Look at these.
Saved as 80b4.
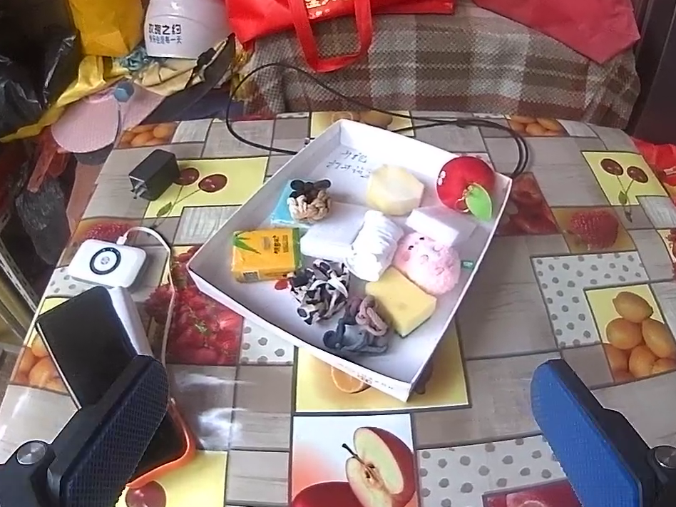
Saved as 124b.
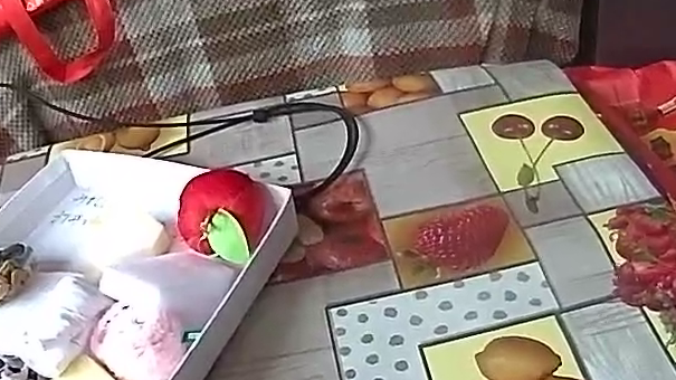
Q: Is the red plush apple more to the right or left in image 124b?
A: left
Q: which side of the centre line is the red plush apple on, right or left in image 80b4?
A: right
